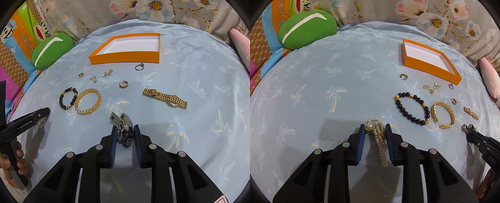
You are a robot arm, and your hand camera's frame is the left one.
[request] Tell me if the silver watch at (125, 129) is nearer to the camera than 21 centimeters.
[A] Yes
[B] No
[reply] A
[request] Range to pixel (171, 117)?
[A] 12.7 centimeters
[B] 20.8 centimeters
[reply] A
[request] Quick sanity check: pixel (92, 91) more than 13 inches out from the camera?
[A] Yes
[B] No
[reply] B
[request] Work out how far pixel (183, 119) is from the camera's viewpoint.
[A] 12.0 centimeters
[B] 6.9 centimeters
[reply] A
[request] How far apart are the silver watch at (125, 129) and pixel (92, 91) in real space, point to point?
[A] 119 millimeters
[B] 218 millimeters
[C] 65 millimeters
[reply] A
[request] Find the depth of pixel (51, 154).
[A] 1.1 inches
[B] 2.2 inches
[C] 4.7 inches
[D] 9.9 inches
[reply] C
